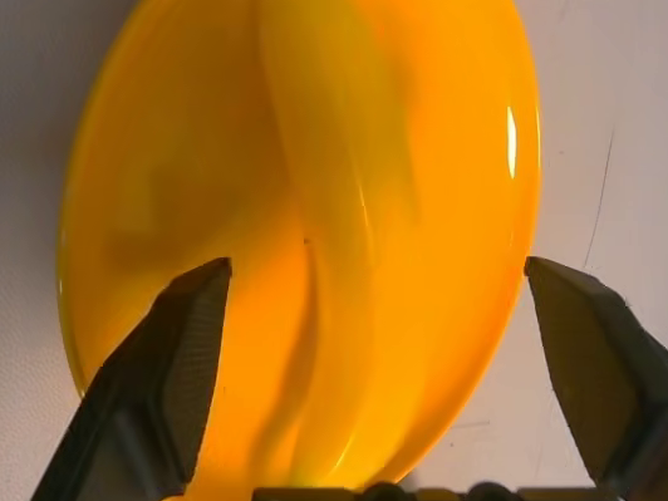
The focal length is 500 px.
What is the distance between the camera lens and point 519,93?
0.195 m

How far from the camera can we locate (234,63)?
0.120m

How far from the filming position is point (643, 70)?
0.309m

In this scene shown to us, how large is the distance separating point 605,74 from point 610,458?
0.854 ft

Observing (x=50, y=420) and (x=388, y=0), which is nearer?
(x=50, y=420)

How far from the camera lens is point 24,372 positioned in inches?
4.48

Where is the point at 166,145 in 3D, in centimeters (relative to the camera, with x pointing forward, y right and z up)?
(11.4, -3.9, 2.4)

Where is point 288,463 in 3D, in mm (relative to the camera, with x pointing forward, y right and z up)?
(143, -13, -62)

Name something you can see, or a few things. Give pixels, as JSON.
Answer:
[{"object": "banana", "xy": [319, 196]}]

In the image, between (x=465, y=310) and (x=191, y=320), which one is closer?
(x=191, y=320)

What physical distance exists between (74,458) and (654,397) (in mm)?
86

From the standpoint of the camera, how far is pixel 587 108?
27.0 cm

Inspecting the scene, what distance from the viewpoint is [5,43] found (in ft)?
0.322

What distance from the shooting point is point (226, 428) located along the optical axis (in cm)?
13.7

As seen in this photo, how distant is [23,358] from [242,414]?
0.057 meters

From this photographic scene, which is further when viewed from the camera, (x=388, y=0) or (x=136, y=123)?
(x=388, y=0)

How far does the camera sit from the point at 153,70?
11.0cm

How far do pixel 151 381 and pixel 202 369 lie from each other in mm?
21
